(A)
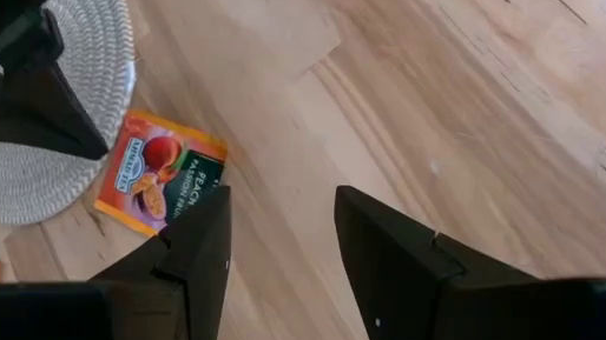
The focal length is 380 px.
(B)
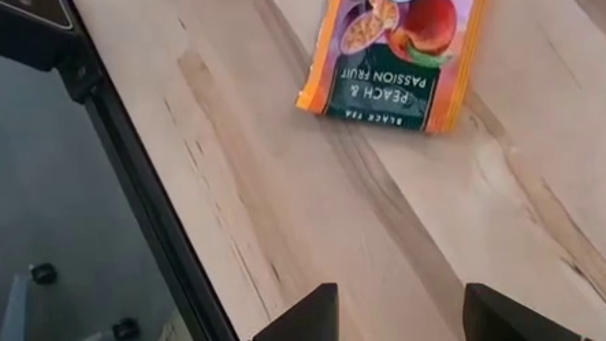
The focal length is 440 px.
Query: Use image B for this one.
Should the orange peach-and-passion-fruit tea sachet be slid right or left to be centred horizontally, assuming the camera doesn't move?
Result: Left
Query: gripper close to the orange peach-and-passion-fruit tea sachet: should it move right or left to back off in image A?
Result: Right
